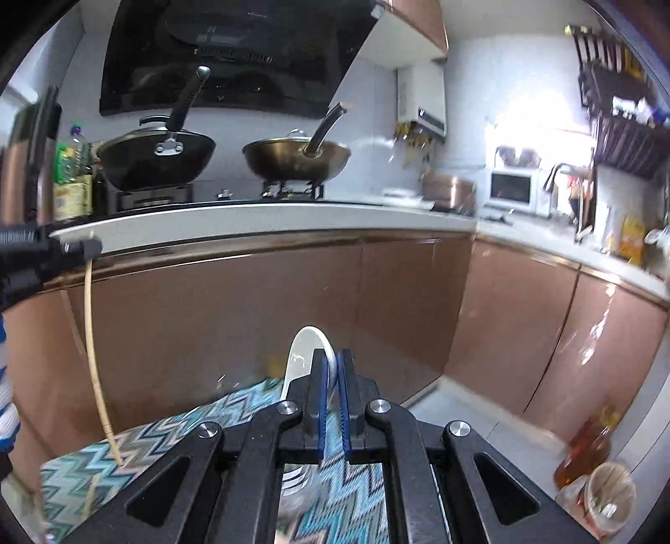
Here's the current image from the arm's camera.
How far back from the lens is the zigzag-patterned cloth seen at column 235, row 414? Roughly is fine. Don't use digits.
Forty centimetres.
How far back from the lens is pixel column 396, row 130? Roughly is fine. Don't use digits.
One hundred nineteen centimetres.
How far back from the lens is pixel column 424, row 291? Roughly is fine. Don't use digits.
Seventy-five centimetres.
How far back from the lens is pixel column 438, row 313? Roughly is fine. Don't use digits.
Eighty-six centimetres.
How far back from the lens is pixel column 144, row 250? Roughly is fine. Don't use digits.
Twenty-nine centimetres.
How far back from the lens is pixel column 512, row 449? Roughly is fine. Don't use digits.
Seventy centimetres.
